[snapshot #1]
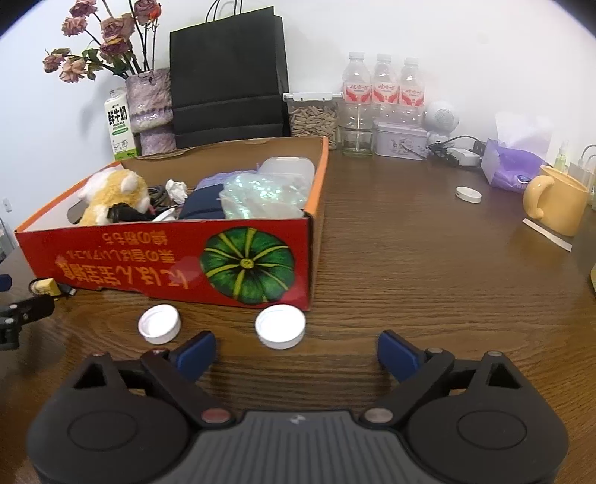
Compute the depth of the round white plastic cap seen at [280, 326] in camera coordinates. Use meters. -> 0.164 metres
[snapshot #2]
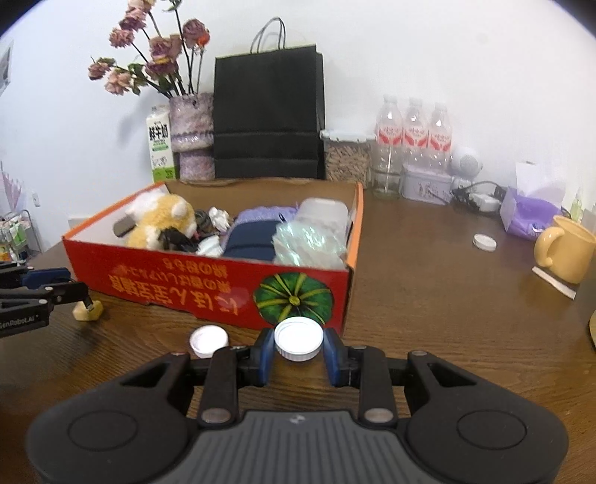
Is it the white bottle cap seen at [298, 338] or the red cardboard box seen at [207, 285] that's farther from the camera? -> the red cardboard box
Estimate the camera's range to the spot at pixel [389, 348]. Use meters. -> 0.210 metres
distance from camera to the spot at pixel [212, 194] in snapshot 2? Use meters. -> 0.419 metres
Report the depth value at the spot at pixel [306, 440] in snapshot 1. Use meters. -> 0.049 metres
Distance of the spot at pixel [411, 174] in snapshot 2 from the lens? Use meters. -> 0.521 metres
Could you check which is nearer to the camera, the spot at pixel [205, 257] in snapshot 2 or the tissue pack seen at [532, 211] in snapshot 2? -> the spot at pixel [205, 257] in snapshot 2
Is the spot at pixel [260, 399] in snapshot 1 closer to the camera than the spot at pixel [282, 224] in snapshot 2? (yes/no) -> yes
